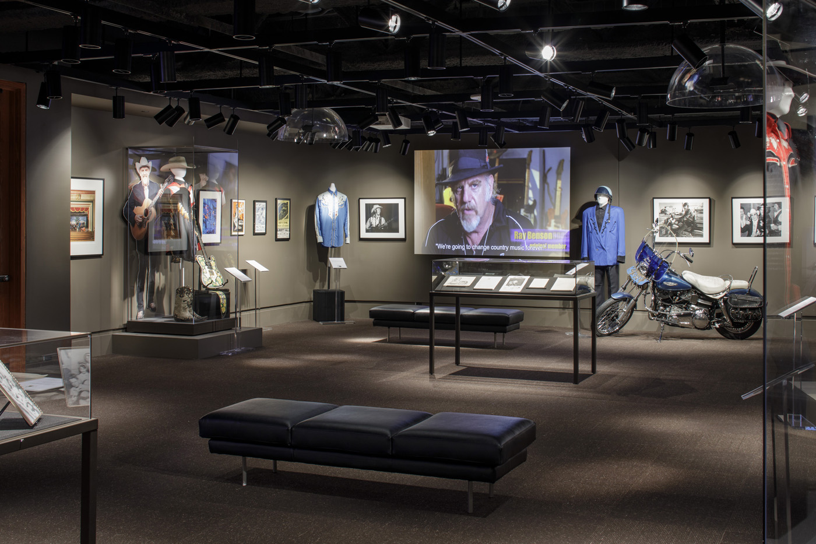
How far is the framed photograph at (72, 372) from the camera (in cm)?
306.8
